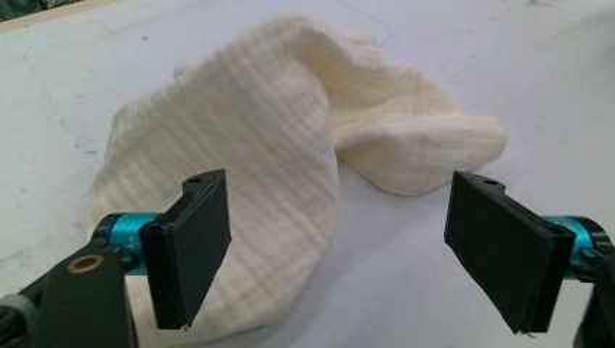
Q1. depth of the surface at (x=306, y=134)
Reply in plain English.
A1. It's 150 millimeters away.

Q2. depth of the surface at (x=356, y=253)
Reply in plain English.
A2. It's 165 millimeters away.

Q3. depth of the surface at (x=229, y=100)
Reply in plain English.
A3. It's 138 millimeters away.

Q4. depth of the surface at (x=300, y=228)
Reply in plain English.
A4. It's 153 millimeters away.

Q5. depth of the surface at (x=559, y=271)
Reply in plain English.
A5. It's 65 millimeters away.

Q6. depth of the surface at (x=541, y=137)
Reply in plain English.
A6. It's 218 millimeters away.

